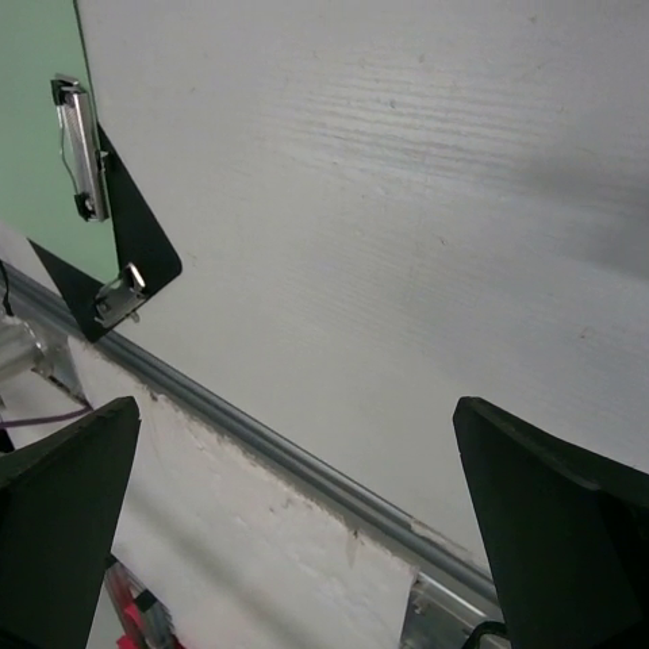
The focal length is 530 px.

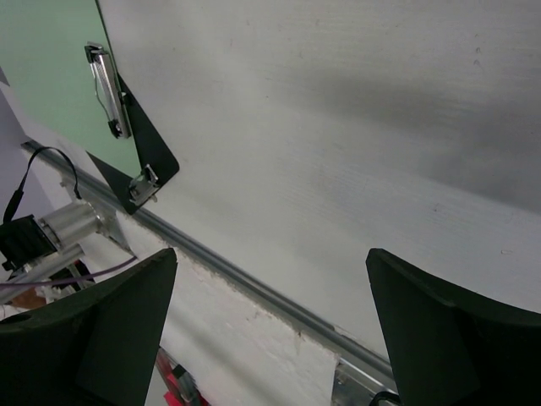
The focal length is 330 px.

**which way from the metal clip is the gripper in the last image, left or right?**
right

